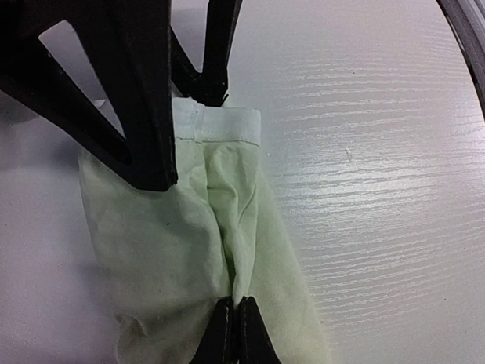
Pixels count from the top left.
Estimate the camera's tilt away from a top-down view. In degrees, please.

8

